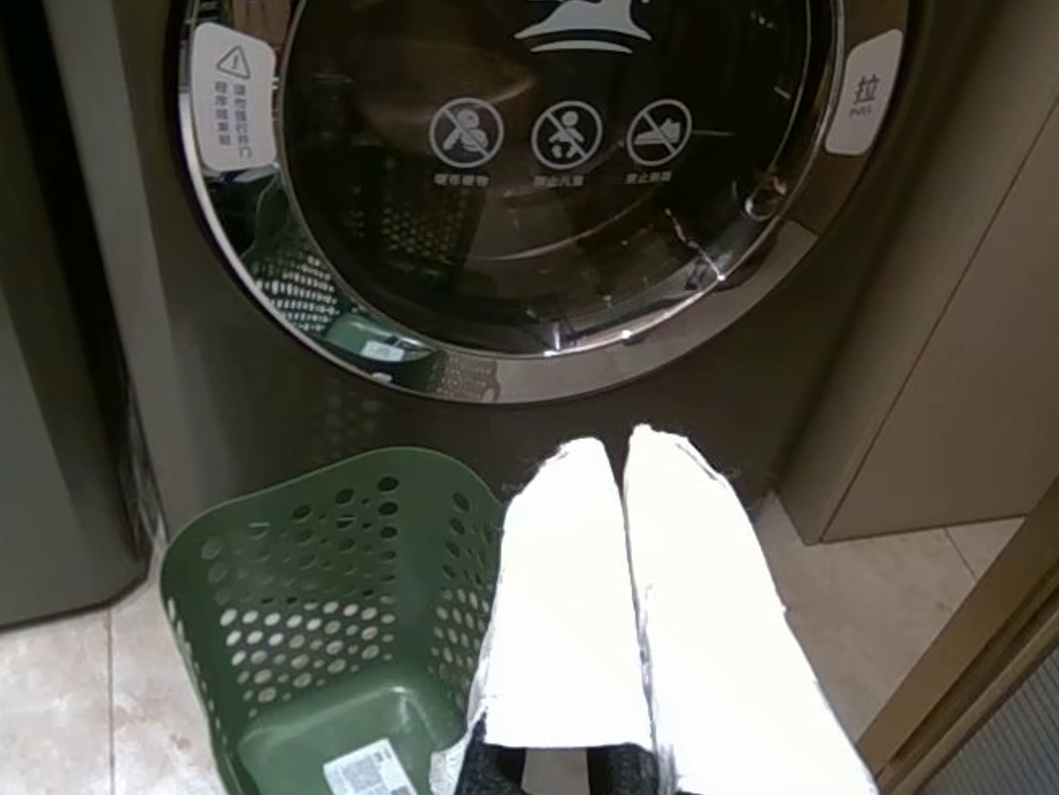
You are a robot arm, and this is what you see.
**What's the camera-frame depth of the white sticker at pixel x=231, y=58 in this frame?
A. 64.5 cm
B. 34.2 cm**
A

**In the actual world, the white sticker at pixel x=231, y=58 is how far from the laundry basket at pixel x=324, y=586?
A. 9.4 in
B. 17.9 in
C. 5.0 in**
B

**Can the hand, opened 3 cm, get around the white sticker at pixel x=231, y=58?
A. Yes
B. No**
B

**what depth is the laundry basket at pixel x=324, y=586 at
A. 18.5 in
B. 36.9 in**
B

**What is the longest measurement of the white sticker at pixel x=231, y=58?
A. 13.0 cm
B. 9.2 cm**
B

